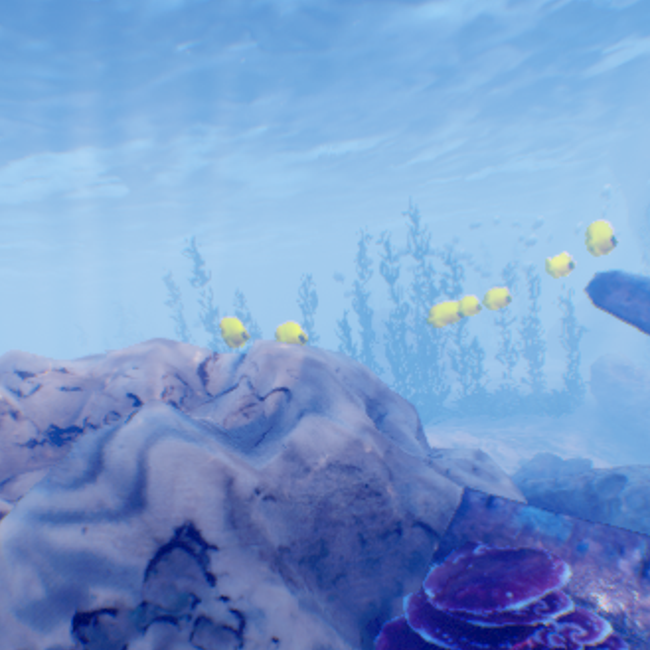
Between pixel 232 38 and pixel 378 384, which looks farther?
pixel 232 38

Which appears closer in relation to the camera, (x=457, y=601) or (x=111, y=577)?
(x=457, y=601)

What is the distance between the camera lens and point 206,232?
52.4 meters

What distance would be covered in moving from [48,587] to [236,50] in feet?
62.6

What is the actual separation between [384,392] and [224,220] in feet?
136

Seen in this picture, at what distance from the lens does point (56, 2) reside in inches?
660

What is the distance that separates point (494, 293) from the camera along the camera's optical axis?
11826mm

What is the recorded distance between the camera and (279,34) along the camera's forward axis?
20.1 meters

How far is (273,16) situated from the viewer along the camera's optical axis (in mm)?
18976

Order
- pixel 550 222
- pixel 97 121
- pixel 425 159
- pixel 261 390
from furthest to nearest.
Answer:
pixel 550 222
pixel 425 159
pixel 97 121
pixel 261 390

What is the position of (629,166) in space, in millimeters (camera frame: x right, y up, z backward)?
(18474, 9168, -40433)

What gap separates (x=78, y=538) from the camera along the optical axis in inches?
187

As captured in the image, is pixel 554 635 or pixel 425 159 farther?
pixel 425 159

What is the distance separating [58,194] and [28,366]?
2905 cm

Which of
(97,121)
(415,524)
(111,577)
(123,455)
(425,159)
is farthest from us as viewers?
(425,159)

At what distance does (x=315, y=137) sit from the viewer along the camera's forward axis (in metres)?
30.8

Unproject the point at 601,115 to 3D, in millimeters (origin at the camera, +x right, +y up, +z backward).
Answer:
(13875, 10113, -33835)

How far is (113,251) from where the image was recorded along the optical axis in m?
56.0

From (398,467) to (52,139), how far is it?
2408 cm

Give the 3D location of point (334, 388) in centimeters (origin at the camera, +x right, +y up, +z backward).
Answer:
(12, -78, -733)

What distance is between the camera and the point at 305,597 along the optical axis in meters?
5.35

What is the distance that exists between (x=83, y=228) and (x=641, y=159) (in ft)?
113

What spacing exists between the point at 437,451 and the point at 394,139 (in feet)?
86.8
